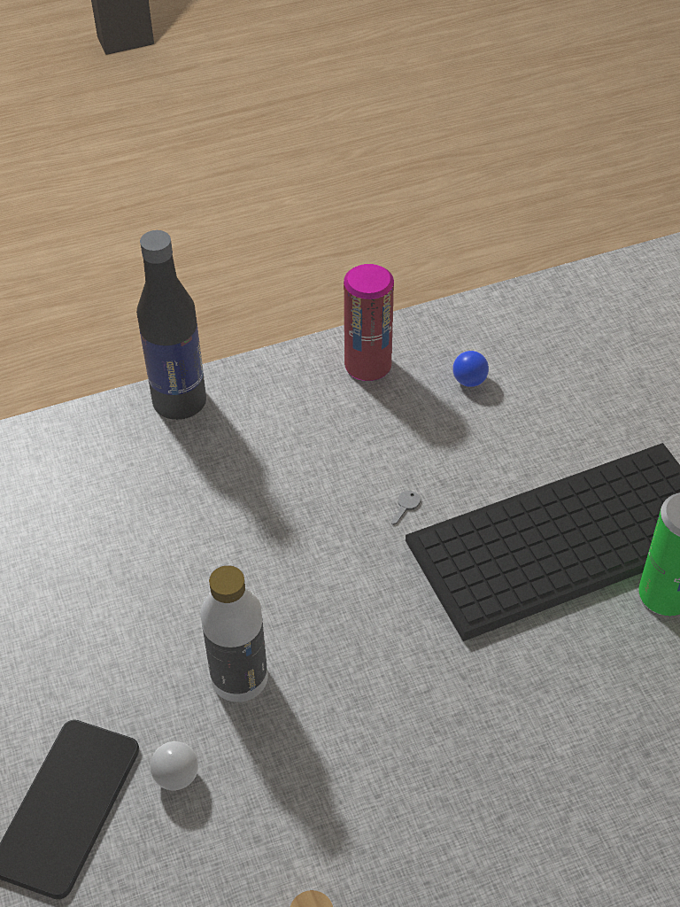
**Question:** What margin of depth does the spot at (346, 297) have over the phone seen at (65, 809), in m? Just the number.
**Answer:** 0.25

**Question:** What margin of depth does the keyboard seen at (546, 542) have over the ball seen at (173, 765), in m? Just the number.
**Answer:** 0.18

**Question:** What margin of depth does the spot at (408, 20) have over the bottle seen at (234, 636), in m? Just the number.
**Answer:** 2.45

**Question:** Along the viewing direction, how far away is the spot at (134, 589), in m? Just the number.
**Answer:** 1.34

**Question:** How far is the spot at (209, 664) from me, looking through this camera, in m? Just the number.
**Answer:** 1.23

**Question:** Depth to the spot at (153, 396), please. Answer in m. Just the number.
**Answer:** 1.47

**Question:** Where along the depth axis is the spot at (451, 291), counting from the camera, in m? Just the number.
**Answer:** 2.95

